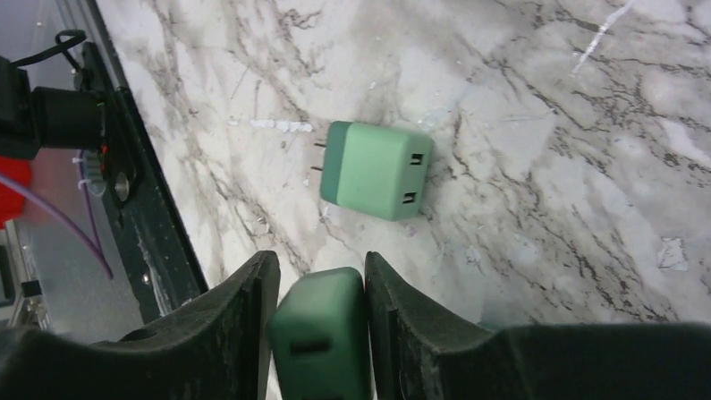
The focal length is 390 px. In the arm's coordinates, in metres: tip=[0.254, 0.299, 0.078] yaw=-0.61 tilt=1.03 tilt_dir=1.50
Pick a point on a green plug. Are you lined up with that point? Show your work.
Green plug: at (317, 324)
Spot straight below the gripper: (405, 242)
Offset right in the picture ≈ 0.030 m, ignoring height (the point only appears left of the landing spot because of the viewpoint)
Offset up in the picture ≈ -0.010 m
Picture right, in the arm's axes = (cos(yaw), sin(yaw)) = (cos(-0.61), sin(-0.61)) = (0.820, -0.573)
Picture up, in the arm's axes = (-sin(yaw), cos(yaw)) = (0.573, 0.820)
Move = offset right * picture right + offset up * picture up = 0.030 * (0.820, -0.573) + (-0.010) * (0.573, 0.820) = (0.019, -0.025) m
Target = tip + move = (0.254, 0.299) + (0.019, -0.025) = (0.273, 0.274) m
Distance to move = sqrt(0.019^2 + (-0.025)^2) = 0.031 m
Lined up (within 0.02 m)? 0.031 >= 0.02, so no
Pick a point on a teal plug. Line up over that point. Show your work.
Teal plug: at (377, 157)
Spot straight below the gripper: (405, 242)
Offset right in the picture ≈ 0.002 m
Offset up in the picture ≈ 0.041 m
Picture right, in the arm's axes = (cos(yaw), sin(yaw)) = (cos(-0.61), sin(-0.61)) = (0.820, -0.573)
Picture up, in the arm's axes = (-sin(yaw), cos(yaw)) = (0.573, 0.820)
Move = offset right * picture right + offset up * picture up = 0.002 * (0.820, -0.573) + 0.041 * (0.573, 0.820) = (0.025, 0.032) m
Target = tip + move = (0.254, 0.299) + (0.025, 0.032) = (0.279, 0.331) m
Distance to move = sqrt(0.025^2 + 0.032^2) = 0.041 m
Lined up to begin with (within 0.02 m)? 0.041 >= 0.02, so no
